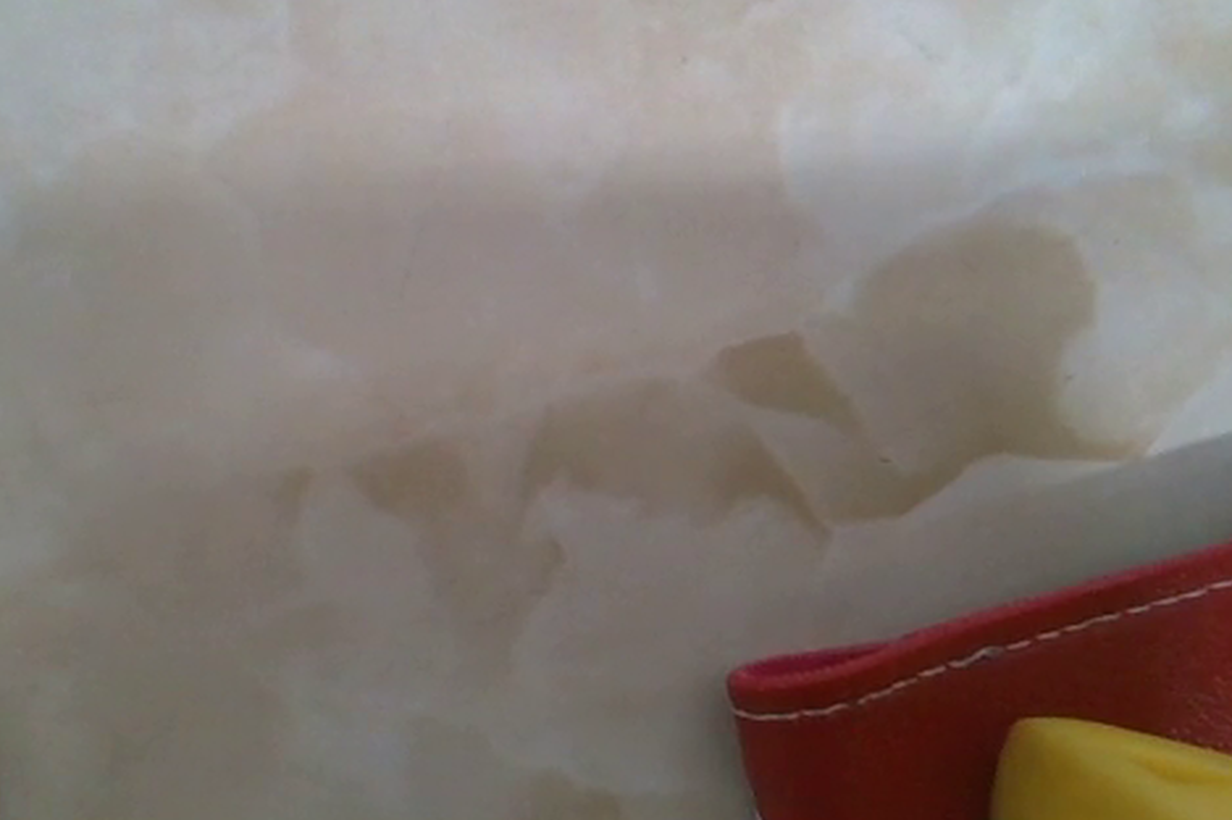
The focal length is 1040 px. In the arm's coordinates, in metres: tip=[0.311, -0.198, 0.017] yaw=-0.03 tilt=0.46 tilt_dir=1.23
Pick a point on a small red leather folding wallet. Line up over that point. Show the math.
Small red leather folding wallet: pixel (870, 745)
Going straight down, the gripper lands at: (476, 739)
Offset right in the picture ≈ 0.035 m
Offset up in the picture ≈ 0.002 m
Picture right, in the arm's axes = (cos(yaw), sin(yaw)) = (cos(-0.03), sin(-0.03)) = (1.000, -0.030)
Picture up, in the arm's axes = (-sin(yaw), cos(yaw)) = (0.030, 1.000)
Move = offset right × picture right + offset up × picture up = 0.035 × (1.000, -0.030) + 0.002 × (0.030, 1.000) = (0.035, 0.001) m
Goal = tip + move = (0.311, -0.198) + (0.035, 0.001) = (0.346, -0.197) m
Distance to move = √(0.035² + 0.001²) = 0.035 m
Lined up already (within 0.02 m)? 0.035 ≥ 0.02, so no
